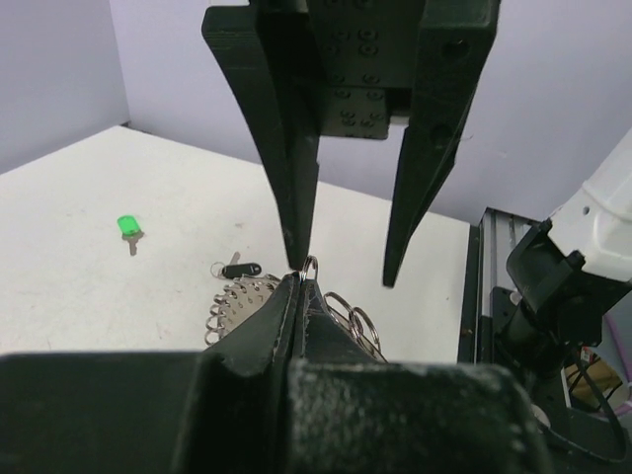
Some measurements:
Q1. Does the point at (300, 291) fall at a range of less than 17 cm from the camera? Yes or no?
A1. Yes.

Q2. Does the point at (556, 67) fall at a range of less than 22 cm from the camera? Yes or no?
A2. No.

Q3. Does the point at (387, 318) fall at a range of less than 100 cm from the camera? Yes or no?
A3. Yes.

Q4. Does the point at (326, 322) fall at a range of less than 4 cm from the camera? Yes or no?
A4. No.

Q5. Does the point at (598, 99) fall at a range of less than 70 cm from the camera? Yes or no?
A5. Yes.

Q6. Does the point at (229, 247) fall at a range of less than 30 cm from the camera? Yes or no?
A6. No.

